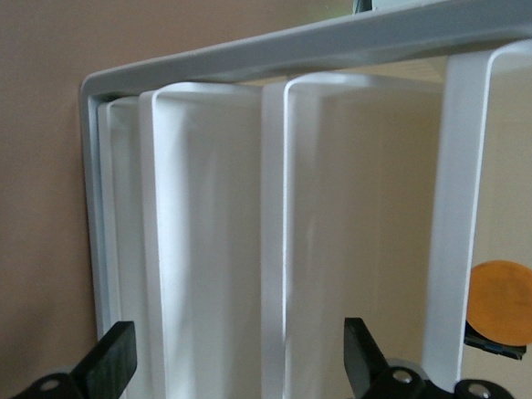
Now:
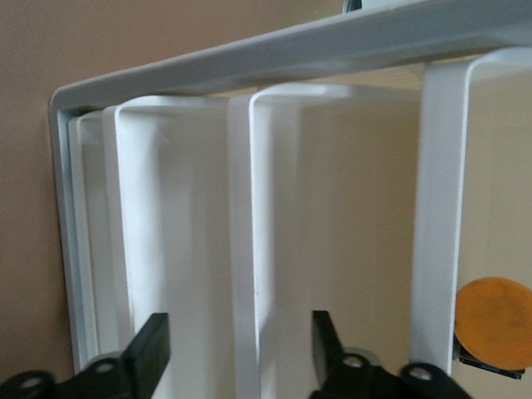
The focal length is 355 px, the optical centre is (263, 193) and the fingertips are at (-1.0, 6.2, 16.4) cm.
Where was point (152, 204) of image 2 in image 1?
[182, 186]
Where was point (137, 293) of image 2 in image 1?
[167, 278]
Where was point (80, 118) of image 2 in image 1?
[110, 104]
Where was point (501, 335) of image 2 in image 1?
[506, 313]
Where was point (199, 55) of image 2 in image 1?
[237, 44]
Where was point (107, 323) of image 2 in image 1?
[131, 307]
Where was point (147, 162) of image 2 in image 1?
[177, 147]
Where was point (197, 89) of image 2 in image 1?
[229, 76]
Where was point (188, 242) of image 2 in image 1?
[213, 224]
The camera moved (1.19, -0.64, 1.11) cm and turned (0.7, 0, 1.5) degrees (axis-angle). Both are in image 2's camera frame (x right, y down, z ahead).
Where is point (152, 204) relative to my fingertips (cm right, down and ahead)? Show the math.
In image 1: (182, 186)
Lens distortion: small
With the camera's turn undone = (182, 186) rotated by (-0.7, 0, -1.5) degrees = (182, 192)
Disparity in x = 182 − 152 = 30 px
Pixels from centre = 182 − 263 = -81 px
Depth = (focal length × move right − pixels from centre × move ahead) / disparity = (355 × 1.19 − (-81) × 1.11) / 30 = (422.45 − (-89.91)) / 30 = 512.36 / 30 = 17.1 cm
Right of the camera = (x − centre x) × depth / focal length = (152 − 263) × 17.1 / 355 = -5.3 cm
Down from the camera = (y − centre y) × depth / focal length = (204 − 193) × 17.1 / 355 = 0.5 cm
Offset = (right, down, depth) − fingertips = (-5.3, 0.5, 17.1) − (-1.0, 6.2, 16.4) = (-4.3, -5.7, 0.7) cm
Between the fingers? no
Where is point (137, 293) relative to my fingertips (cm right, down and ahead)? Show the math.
In image 1: (167, 278)
Lens distortion: small
With the camera's turn undone = (167, 278) rotated by (-0.7, 0, -1.5) degrees = (169, 285)
Disparity in x = 169 − 137 = 32 px
Pixels from centre = 169 − 263 = -94 px
Depth = (focal length × move right − pixels from centre × move ahead) / disparity = (355 × 1.19 − (-94) × 1.11) / 32 = (422.45 − (-104.34)) / 32 = 526.79 / 32 = 16.5 cm
Right of the camera = (x − centre x) × depth / focal length = (137 − 263) × 16.5 / 355 = -5.9 cm
Down from the camera = (y − centre y) × depth / focal length = (293 − 193) × 16.5 / 355 = 4.6 cm
Offset = (right, down, depth) − fingertips = (-5.9, 4.6, 16.5) − (-1.0, 6.2, 16.4) = (-4.9, -1.6, 0.1) cm
Between the fingers? maybe
